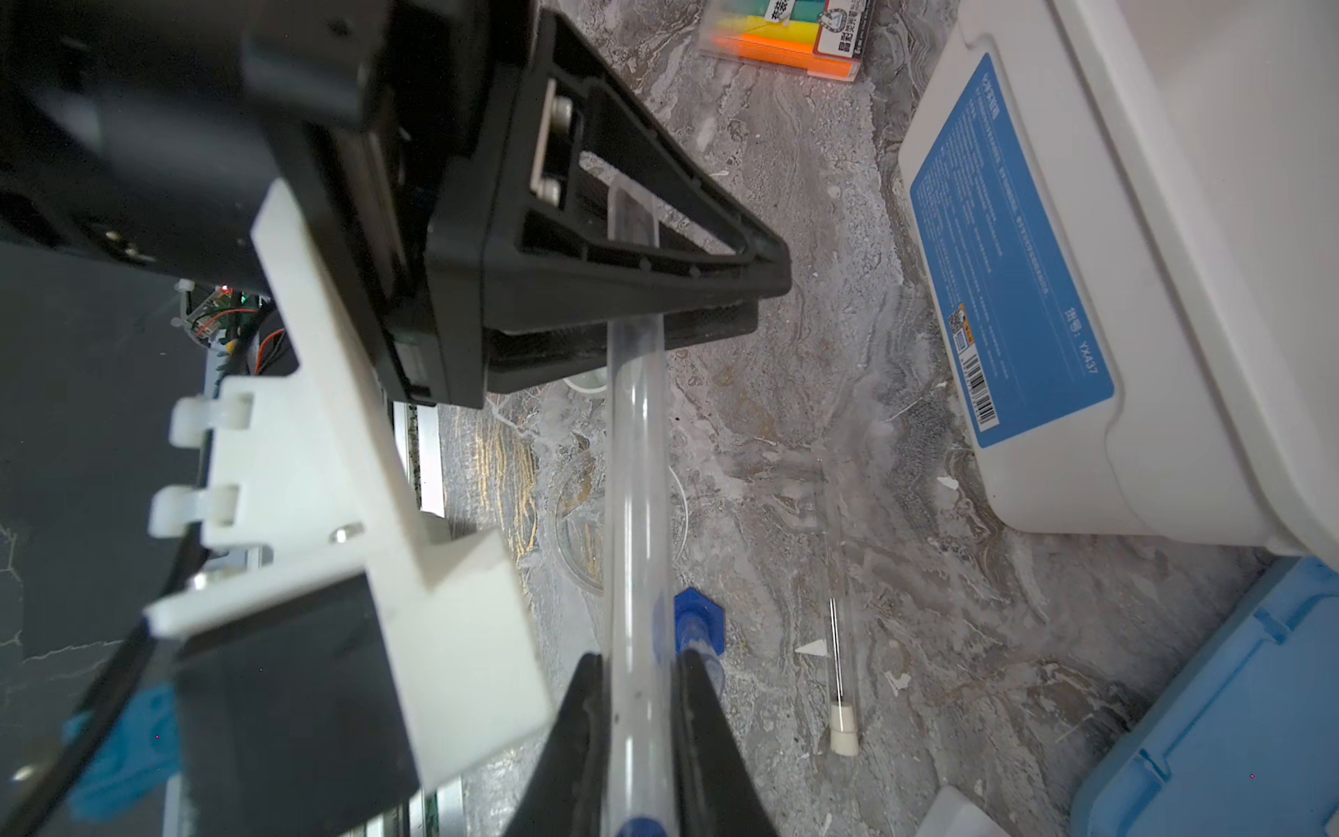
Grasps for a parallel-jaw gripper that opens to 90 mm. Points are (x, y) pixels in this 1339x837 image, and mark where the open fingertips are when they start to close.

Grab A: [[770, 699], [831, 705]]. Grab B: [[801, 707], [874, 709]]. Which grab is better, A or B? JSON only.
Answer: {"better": "B", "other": "finger_hits_object"}

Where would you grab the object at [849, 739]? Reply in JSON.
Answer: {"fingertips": [[808, 723], [870, 725]]}

